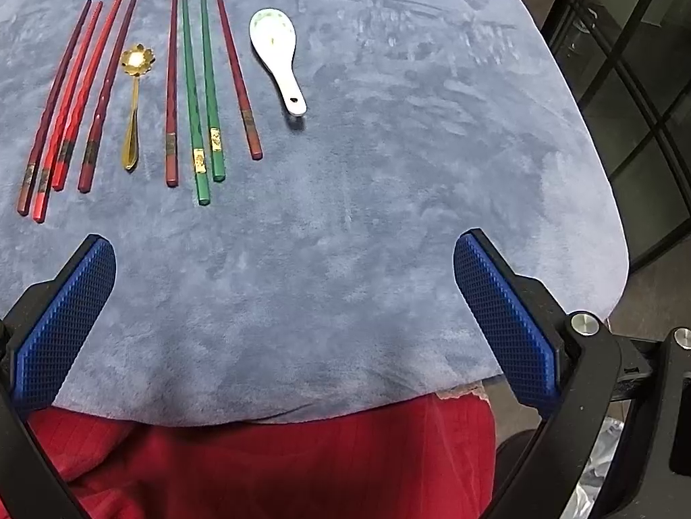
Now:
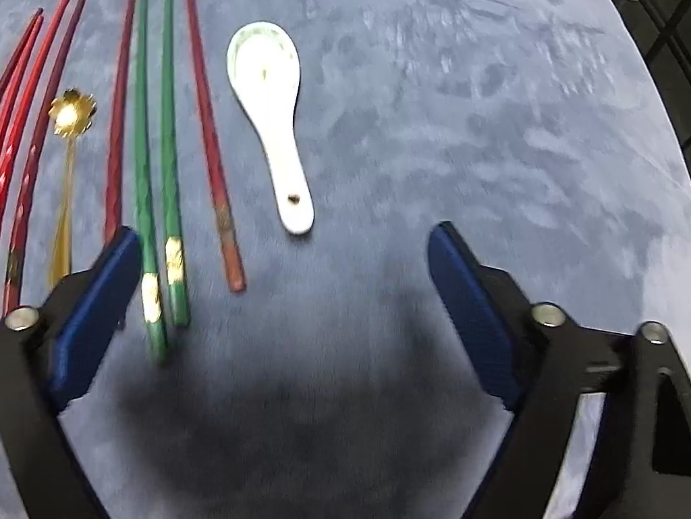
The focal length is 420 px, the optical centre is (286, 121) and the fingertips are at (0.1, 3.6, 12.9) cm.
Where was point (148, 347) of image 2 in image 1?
[195, 192]
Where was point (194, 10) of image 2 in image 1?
[222, 4]
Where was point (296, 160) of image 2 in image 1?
[295, 85]
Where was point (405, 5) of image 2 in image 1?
[366, 7]
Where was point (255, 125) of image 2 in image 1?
[268, 67]
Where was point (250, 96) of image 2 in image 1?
[264, 52]
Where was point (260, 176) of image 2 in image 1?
[270, 97]
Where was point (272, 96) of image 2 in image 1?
[278, 53]
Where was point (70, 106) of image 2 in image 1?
[137, 54]
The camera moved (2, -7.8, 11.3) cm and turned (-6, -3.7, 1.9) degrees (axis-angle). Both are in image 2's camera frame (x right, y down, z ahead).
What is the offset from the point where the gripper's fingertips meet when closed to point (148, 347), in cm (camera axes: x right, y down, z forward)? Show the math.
In image 1: (195, 192)
Lens distortion: too large to triangulate
Depth ≈ 15.8 cm
Right of the camera ≈ -6.1 cm
Down from the camera ≈ 9.9 cm
From the fingertips = (right, down, depth) - fingertips = (-6.1, 9.9, 15.8) - (0.1, 3.6, 12.9) = (-6.2, 6.3, 2.9) cm
Between the fingers? no
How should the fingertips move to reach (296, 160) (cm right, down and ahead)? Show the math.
In image 1: (295, 85)
Lens distortion: small
Without the rotation = (295, 85) rotated by (6, 3.7, -1.9) degrees = (321, 39)
Disparity in y = 39 - 160 = -121 px
Pixels from centre = 39 - 121 = -82 px
Depth = (focal length · move down - pixels from centre · move ahead) / disparity = (420 · (-7.8) - (-82) · 11.3) / (-121) = (-3276 - (-926.6)) / (-121) = -2349.4 / (-121) = 19.4 cm
Right of the camera = (x - centre x) · depth / focal length = (296 - 286) · 19.4 / 420 = 0.5 cm
Down from the camera = (y - centre y) · depth / focal length = (160 - 121) · 19.4 / 420 = 1.8 cm
From the fingertips = (right, down, depth) - fingertips = (0.5, 1.8, 19.4) - (0.1, 3.6, 12.9) = (0.4, -1.8, 6.5) cm
Between the fingers? no
